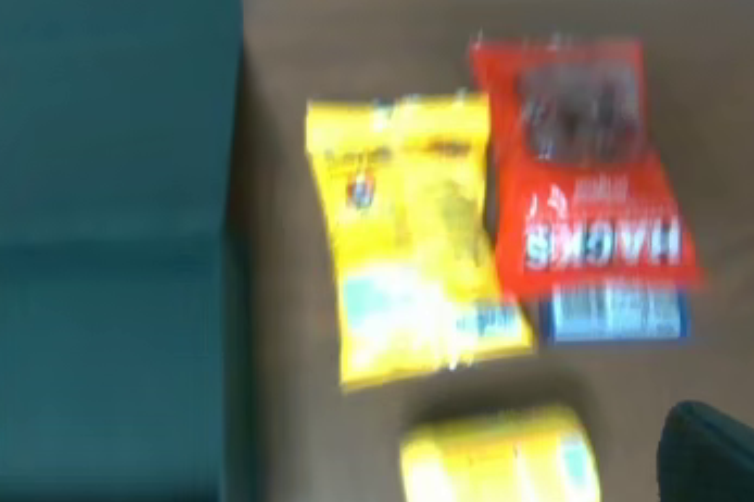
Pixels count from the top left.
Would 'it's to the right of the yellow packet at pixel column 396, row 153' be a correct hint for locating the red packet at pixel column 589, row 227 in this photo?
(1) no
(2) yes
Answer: (2)
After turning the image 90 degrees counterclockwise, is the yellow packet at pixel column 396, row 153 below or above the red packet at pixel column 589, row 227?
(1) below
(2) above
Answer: (1)
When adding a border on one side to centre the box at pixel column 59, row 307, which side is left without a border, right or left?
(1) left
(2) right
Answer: (2)
